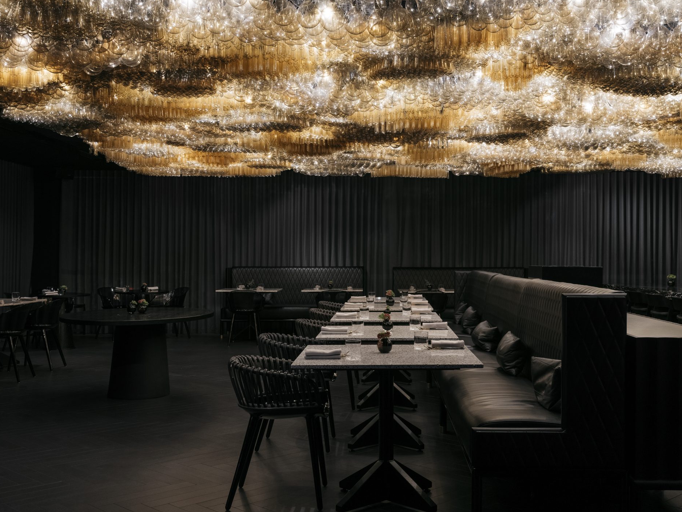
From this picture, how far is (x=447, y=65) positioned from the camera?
14.4ft

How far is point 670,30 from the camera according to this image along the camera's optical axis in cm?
419

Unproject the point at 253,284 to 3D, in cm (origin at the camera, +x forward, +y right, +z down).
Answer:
(1298, -166, 56)

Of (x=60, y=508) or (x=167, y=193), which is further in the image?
(x=167, y=193)

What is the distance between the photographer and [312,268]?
47.1 ft

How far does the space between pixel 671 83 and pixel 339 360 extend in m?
3.34

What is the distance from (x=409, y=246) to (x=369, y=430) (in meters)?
9.22

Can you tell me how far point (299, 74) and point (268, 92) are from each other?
427mm

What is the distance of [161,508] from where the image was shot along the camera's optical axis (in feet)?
13.0

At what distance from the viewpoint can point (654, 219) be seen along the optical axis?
1407 cm

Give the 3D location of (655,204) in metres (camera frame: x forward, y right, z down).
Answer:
(14.07, 6.75, -1.10)

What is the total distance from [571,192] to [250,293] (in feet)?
23.5

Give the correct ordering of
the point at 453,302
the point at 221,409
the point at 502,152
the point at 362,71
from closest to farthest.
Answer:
1. the point at 362,71
2. the point at 221,409
3. the point at 502,152
4. the point at 453,302

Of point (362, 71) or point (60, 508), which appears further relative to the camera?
point (362, 71)

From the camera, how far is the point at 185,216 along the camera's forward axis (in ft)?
47.3

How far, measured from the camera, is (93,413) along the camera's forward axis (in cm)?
656

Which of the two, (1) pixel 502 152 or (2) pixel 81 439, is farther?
(1) pixel 502 152

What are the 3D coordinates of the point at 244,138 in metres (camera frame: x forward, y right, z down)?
(8.07, -1.13, -1.39)

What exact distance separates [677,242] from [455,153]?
789 centimetres

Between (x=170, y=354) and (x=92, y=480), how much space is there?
249 inches

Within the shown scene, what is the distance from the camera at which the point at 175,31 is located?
13.7 feet

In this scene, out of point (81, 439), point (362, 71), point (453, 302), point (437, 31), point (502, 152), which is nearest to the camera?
point (437, 31)

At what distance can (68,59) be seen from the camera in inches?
173
